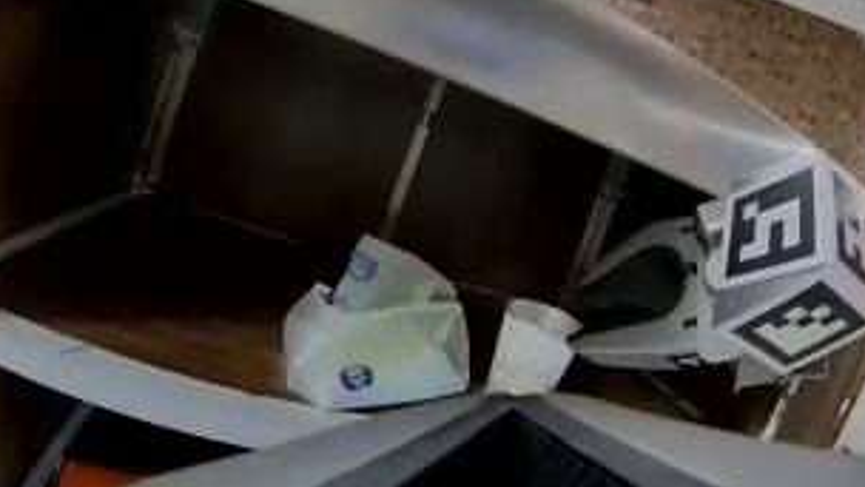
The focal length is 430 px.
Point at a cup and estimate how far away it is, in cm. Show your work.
Pixel: (527, 351)
Opposite edges: (495, 342), (570, 360)
Span in pixels = √((570 − 495)² + (360 − 342)²) = 77 px
Real span ≈ 6.3 cm
Distance from the camera = focal length × real span ÷ span in pixels = 430 × 6.3 ÷ 77 = 35.2 cm
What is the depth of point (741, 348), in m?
0.187
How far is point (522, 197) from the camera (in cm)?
68.6
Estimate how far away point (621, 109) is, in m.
0.247
